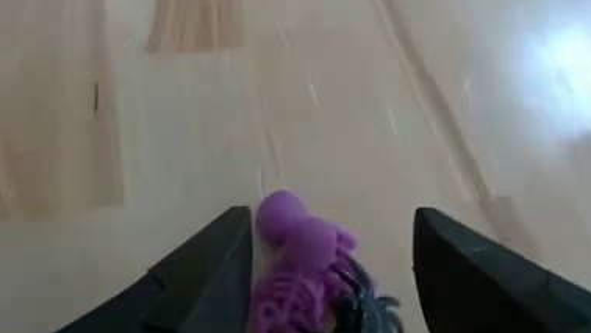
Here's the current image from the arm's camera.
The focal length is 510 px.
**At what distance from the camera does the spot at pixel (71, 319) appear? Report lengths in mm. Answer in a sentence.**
The spot at pixel (71, 319) sits about 114 millimeters away.

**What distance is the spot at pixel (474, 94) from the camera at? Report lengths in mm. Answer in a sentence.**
That's 173 millimeters.

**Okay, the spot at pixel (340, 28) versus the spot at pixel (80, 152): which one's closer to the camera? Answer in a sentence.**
It's the spot at pixel (80, 152).

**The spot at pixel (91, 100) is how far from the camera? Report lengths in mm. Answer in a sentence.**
The depth is 141 millimeters.

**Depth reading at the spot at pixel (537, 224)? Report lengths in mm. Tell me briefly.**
153 millimeters or so.

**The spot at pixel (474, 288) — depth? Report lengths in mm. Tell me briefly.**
About 81 millimeters from the camera.

